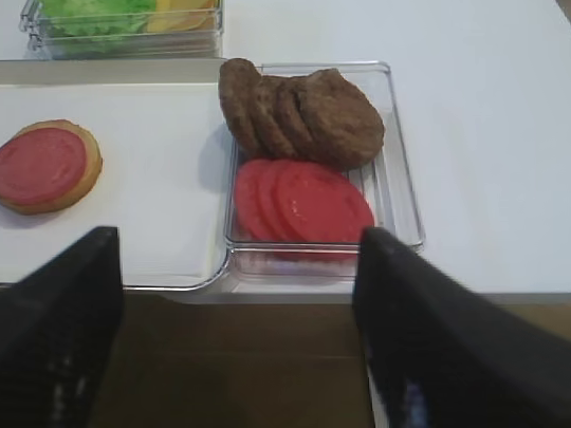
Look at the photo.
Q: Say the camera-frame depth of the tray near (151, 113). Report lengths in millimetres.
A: Looks like 500 mm.
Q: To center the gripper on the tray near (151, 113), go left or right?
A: Pretty sure it's left.
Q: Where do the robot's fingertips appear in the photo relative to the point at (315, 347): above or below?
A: In the photo, the robot's fingertips are above the point at (315, 347).
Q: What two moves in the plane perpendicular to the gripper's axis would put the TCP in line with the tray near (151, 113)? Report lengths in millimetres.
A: Move 84 mm to the left and 76 mm down.
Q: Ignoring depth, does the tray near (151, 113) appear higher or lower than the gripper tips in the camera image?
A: The tray near (151, 113) is higher in the camera image.
